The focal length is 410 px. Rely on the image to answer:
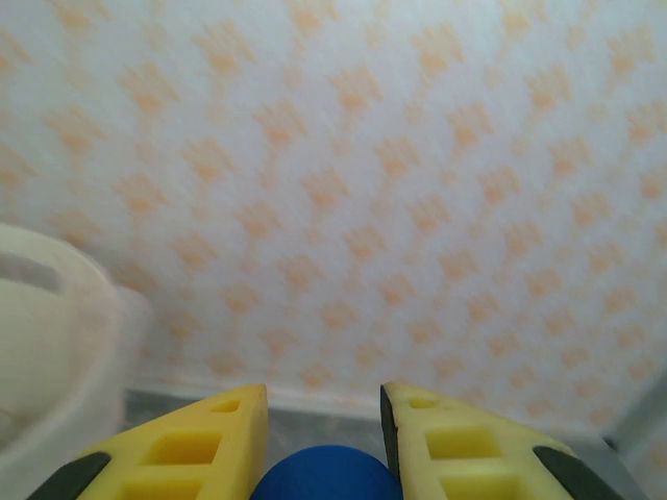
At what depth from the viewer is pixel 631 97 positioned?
19.01 inches

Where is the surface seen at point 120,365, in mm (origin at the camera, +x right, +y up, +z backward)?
(-137, -75, -268)

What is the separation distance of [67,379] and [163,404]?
0.740 ft

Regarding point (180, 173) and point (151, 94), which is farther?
point (180, 173)

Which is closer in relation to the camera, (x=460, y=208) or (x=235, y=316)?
(x=460, y=208)

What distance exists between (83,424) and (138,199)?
313 mm

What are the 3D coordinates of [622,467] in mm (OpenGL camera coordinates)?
(533, -392, -736)

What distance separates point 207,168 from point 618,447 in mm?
903

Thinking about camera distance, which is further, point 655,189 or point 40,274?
point 655,189

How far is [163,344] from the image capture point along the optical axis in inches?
23.52

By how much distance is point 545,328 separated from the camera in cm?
65.9

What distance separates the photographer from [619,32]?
44.6 cm

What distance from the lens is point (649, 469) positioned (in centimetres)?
74.5

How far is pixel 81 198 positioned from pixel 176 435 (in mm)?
499

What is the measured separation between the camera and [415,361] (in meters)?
0.666

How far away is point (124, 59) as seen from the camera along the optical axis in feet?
1.360

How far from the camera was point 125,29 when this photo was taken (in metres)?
0.402

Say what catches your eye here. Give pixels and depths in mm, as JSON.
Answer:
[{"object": "bin", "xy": [42, 344], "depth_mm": 378}]
